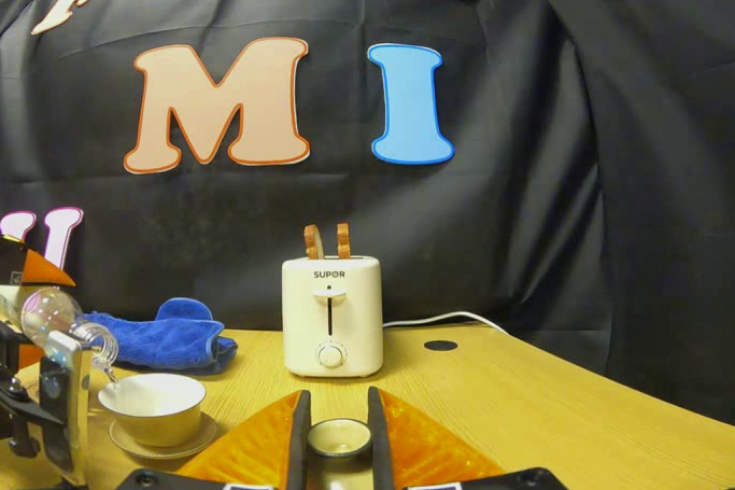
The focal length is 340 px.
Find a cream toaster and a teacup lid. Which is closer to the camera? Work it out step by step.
Cream toaster: at (333, 317), depth ≈ 40.5 cm
Teacup lid: at (340, 437), depth ≈ 11.2 cm
Compare the depths: 11.2 < 40.5
Answer: teacup lid
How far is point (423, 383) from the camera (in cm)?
38.3
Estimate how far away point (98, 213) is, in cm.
60.5
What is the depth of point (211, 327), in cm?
46.3
